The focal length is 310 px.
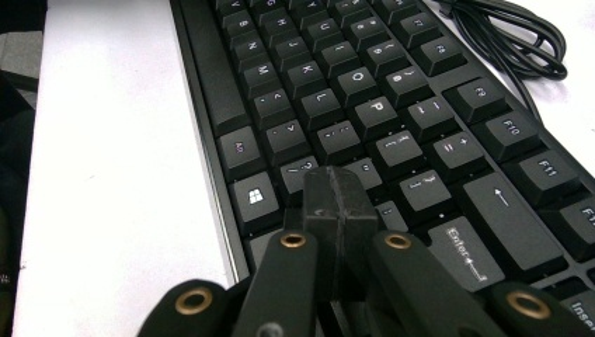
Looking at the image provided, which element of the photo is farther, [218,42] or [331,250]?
[218,42]

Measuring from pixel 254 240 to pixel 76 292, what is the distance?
8.2 centimetres

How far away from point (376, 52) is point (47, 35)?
228mm

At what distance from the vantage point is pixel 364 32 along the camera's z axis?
14.8 centimetres

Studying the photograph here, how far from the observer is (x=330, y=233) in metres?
0.072

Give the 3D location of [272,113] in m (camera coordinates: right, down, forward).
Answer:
(-0.011, -0.024, 0.133)

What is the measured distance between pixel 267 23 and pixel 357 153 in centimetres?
9.2

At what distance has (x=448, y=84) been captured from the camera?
0.131 metres

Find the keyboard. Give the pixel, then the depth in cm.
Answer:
(365, 106), 12.8 cm

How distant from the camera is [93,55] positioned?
0.196 meters

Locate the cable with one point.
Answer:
(528, 44)

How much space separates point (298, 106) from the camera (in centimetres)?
13.7

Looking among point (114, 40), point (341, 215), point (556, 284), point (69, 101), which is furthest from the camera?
point (114, 40)

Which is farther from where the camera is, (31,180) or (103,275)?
(31,180)

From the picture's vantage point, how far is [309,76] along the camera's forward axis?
140 millimetres

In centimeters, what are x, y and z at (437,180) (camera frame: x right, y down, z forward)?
(5.0, 0.4, 10.9)

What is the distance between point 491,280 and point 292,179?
73 millimetres

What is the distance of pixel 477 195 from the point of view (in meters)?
0.104

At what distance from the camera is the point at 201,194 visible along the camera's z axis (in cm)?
13.8
